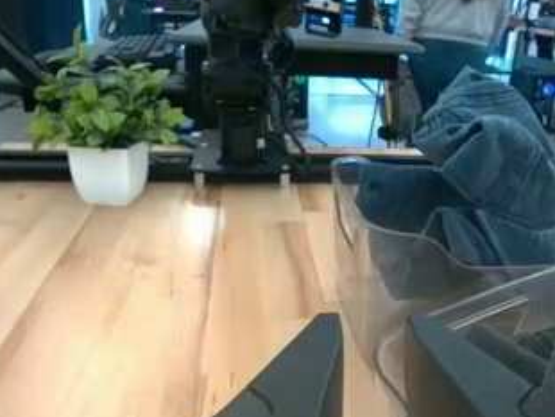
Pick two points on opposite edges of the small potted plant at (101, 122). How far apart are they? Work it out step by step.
True size: about 13.6 cm
Edge pixels: (72, 178), (132, 64)
Apparent size = sqrt((132 - 72)^2 + (178 - 64)^2) = 129 px
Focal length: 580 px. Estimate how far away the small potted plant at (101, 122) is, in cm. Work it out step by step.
Distance = focal length * true size / apparent size = 580 * 13.6 / 129 = 61.1 cm
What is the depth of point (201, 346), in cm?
40.8
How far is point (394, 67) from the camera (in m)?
1.074
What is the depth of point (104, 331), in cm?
41.8
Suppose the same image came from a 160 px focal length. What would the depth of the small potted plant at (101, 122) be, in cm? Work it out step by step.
Distance = focal length * true size / apparent size = 160 * 13.6 / 129 = 16.9 cm
